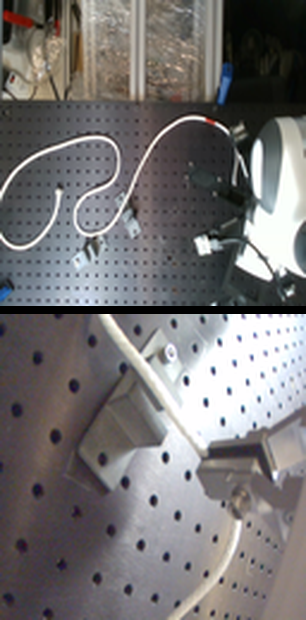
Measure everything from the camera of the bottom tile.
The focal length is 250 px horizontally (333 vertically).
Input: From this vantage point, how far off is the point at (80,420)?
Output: 13.8 cm.
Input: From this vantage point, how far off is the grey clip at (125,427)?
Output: 14.9 cm.
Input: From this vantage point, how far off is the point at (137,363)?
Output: 12.4 cm.
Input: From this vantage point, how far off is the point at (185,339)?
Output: 18.5 cm.
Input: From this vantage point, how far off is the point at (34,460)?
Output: 12.3 cm.
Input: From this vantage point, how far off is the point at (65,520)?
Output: 13.4 cm.
